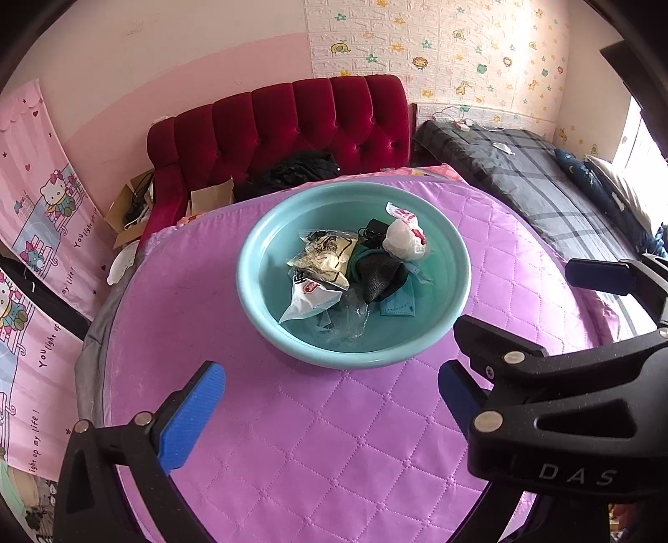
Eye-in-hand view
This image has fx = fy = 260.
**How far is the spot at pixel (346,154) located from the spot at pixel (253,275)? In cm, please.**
100.4

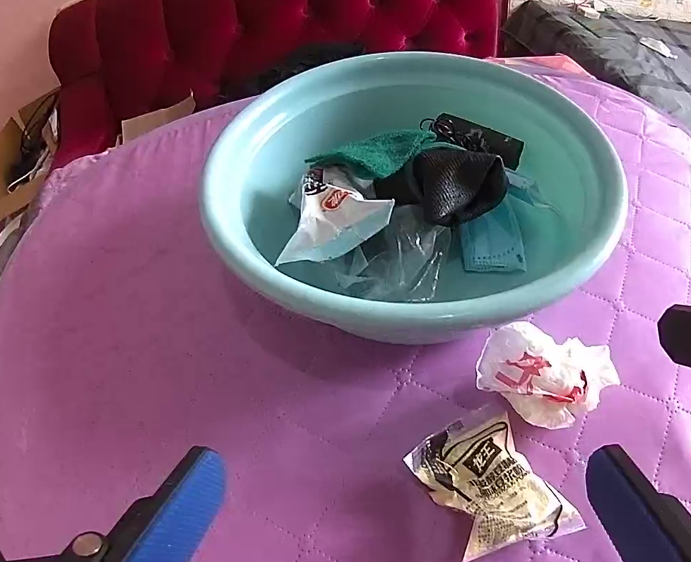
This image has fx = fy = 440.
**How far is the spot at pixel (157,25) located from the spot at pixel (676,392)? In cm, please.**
123.7

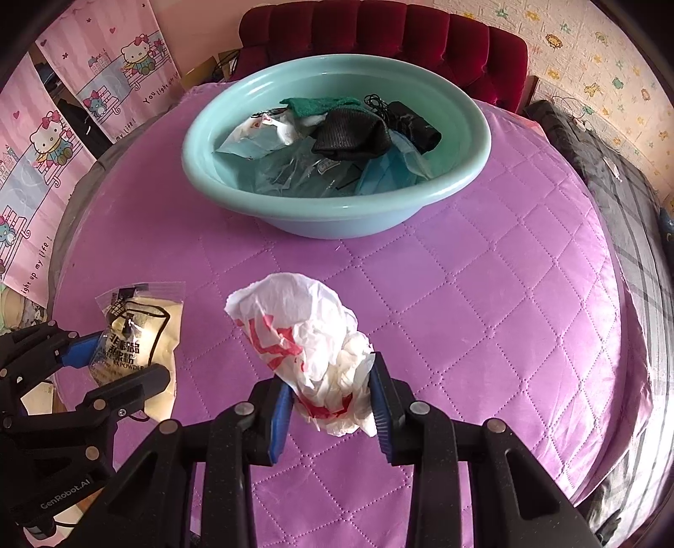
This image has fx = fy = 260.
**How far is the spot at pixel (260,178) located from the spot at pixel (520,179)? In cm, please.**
30.6

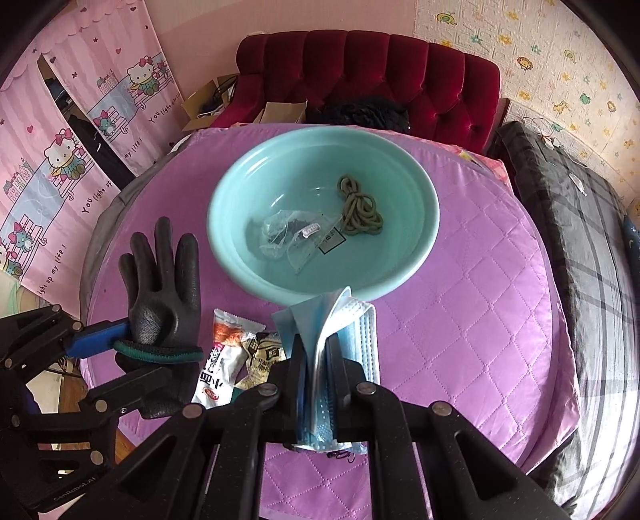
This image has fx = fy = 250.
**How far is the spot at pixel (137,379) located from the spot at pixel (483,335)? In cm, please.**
35.3

